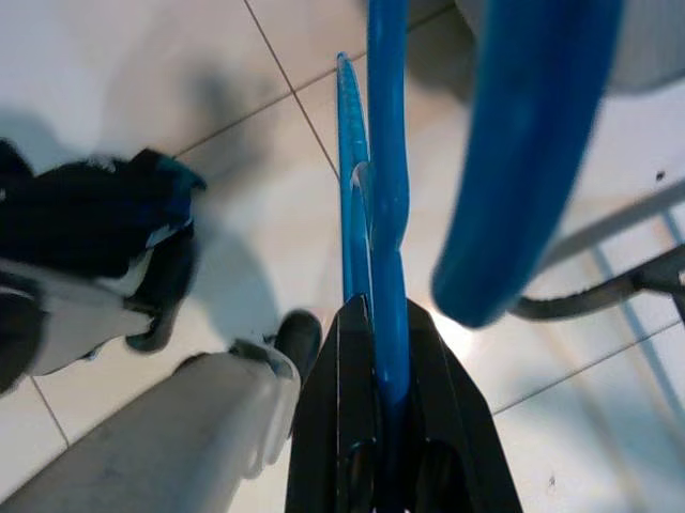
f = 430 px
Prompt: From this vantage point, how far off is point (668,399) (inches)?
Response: 24.8

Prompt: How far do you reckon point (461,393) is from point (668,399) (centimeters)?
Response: 75.3

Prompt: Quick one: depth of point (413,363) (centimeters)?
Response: 7.3

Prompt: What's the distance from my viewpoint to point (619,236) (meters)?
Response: 0.619

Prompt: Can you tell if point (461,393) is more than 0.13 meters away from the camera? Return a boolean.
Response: False

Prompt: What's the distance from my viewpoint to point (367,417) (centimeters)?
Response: 6.5

